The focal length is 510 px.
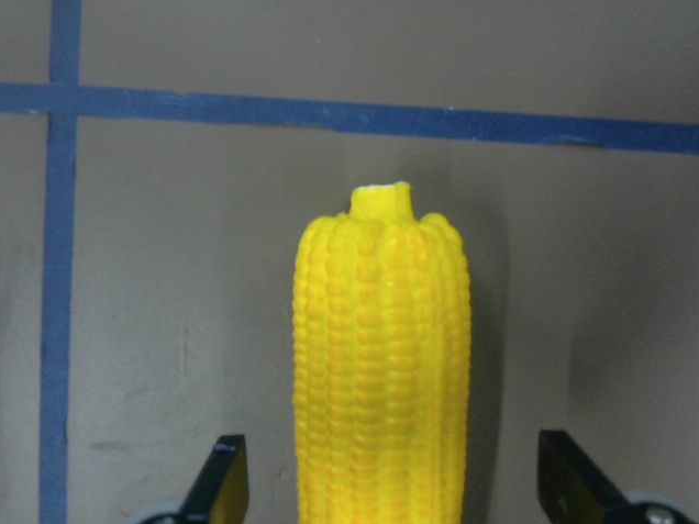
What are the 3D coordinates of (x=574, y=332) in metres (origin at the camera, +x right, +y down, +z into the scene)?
(0.076, 0.024, 0.173)

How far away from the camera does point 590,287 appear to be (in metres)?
0.17

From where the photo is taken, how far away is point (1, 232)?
173 millimetres

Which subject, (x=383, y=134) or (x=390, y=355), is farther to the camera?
(x=383, y=134)

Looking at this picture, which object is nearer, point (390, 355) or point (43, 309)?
point (390, 355)

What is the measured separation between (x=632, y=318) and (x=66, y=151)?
0.20 metres

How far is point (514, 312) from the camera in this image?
17.2cm

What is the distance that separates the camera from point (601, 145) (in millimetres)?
168

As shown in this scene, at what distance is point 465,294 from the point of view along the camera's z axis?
140 mm

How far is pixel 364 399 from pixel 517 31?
0.414ft

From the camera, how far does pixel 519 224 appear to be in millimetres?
170

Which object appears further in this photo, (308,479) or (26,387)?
(26,387)

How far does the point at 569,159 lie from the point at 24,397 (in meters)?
0.20

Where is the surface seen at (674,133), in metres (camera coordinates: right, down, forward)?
(0.107, -0.042, 0.167)

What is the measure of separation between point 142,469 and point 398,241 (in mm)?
125

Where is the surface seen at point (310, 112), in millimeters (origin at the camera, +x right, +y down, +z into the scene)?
(-13, -49, 168)

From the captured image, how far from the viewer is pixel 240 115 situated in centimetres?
16.8

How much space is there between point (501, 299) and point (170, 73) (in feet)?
0.44

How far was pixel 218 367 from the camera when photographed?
17.5cm

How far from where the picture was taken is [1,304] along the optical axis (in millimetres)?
175

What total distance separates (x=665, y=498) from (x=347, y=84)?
0.18 metres
